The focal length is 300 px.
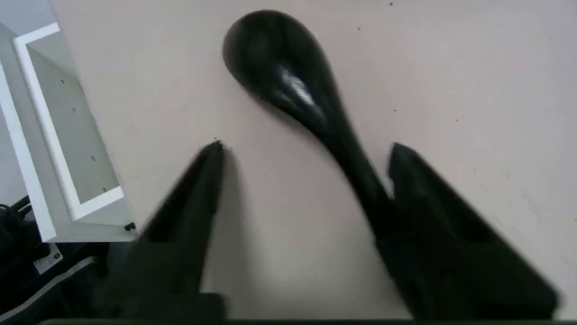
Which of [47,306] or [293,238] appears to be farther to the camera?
[47,306]

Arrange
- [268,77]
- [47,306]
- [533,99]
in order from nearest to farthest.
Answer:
[268,77] < [533,99] < [47,306]

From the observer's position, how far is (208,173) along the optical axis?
4.19 inches

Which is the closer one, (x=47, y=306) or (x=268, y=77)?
(x=268, y=77)

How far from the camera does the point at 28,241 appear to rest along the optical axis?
624 mm

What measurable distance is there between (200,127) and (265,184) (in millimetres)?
40

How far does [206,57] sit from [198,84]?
0.049 feet

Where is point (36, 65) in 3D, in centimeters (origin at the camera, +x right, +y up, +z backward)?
(-40.1, 15.8, -47.3)

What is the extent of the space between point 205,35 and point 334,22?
2.59 inches

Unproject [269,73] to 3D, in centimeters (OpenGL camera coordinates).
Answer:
(-0.7, 3.6, -11.8)

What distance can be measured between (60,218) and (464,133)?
1.508 feet

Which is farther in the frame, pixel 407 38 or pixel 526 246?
pixel 407 38

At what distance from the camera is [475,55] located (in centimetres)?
14.6

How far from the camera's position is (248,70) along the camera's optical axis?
12.2 centimetres

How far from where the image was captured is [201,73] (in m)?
0.141

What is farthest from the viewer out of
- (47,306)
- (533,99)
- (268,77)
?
(47,306)

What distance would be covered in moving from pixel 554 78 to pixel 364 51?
0.095m

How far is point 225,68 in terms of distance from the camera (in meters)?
0.141

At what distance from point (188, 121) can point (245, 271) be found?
7.0 centimetres

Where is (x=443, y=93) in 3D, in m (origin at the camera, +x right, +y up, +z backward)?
(0.076, 0.034, -0.140)

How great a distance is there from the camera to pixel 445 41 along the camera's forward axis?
0.148 m

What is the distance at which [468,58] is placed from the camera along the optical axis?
146 millimetres

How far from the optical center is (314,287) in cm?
11.7
